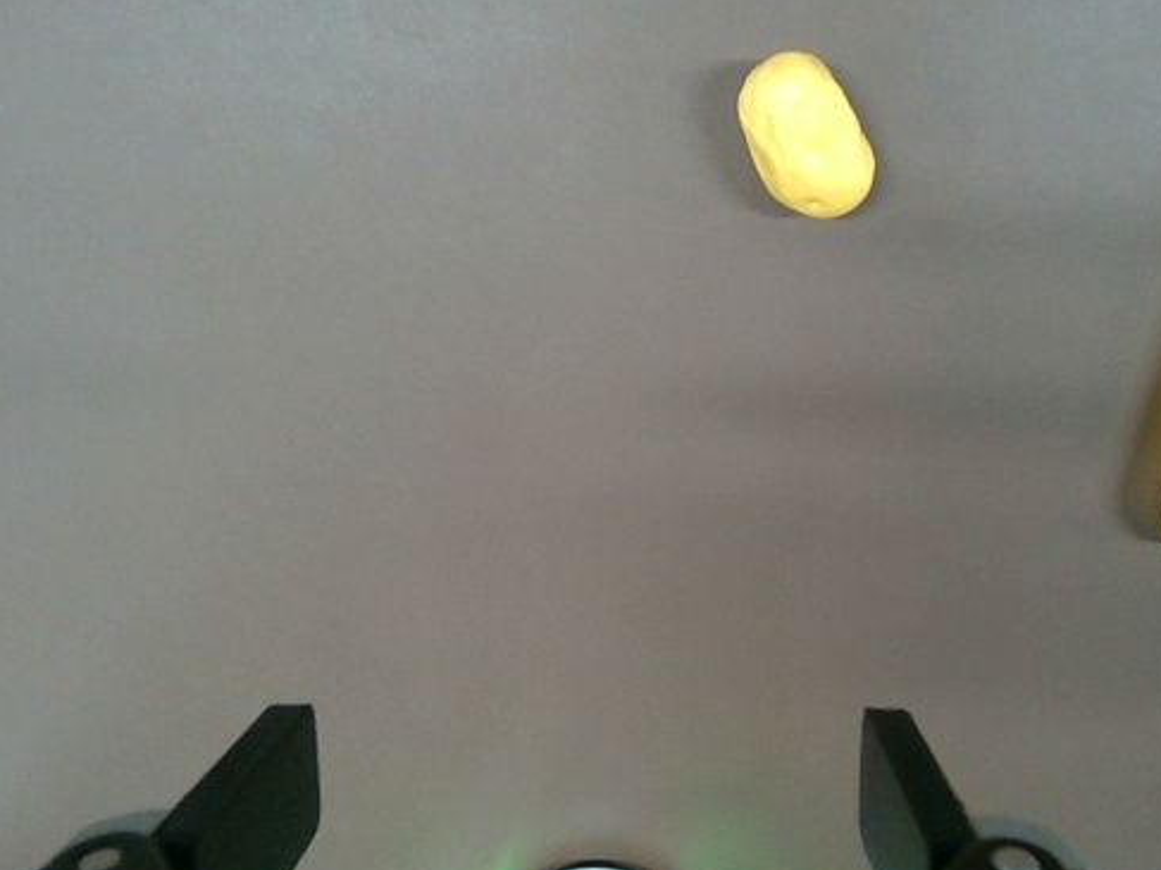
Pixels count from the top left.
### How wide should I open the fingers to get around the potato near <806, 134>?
~0.059 m

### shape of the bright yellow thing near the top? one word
oval

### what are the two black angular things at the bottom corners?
gripper fingers

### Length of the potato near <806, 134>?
~0.089 m

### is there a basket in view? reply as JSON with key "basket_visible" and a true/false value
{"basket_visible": false}

